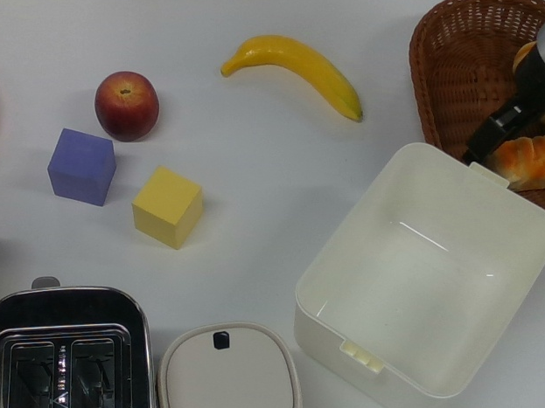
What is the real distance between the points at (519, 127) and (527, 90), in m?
0.057
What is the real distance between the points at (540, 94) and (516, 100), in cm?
3.0
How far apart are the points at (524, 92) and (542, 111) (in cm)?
2.8
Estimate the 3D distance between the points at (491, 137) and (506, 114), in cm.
2.9
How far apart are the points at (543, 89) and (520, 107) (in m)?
0.036
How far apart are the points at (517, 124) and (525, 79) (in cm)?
5.8
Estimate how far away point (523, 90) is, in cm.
82.6
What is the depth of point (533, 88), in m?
0.814
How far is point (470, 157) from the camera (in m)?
0.918
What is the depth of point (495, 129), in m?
0.842
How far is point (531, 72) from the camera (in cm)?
81.1
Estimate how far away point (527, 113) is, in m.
0.843
